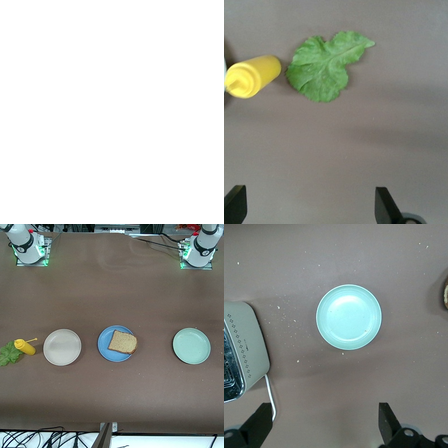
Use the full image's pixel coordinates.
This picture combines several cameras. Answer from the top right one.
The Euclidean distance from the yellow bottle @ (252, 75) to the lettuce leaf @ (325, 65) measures six inches.
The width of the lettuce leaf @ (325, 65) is four inches.
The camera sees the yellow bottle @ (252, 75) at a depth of eleven inches.
